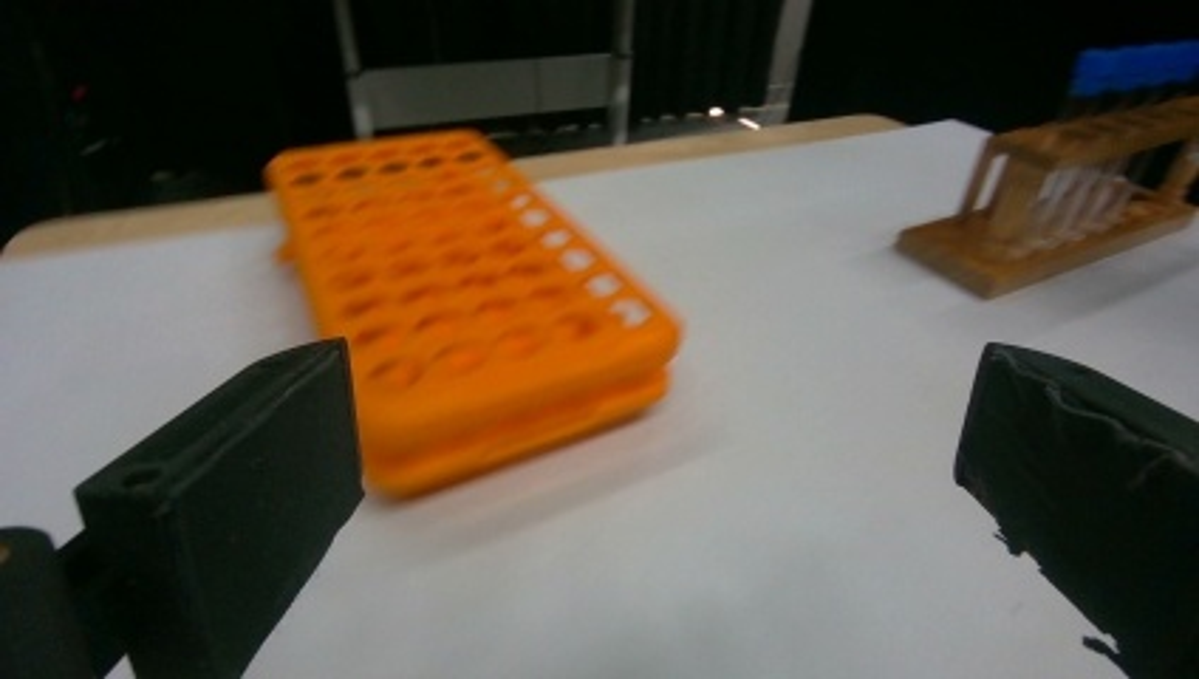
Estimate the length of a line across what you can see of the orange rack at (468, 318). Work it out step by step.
Physical span ≈ 12.3 cm
Edges: (321, 336), (587, 238)
Span in pixels = √((587 - 321)² + (336 - 238)²) = 283 px
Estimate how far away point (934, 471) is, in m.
0.245
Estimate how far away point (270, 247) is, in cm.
36.1
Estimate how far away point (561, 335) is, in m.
0.225
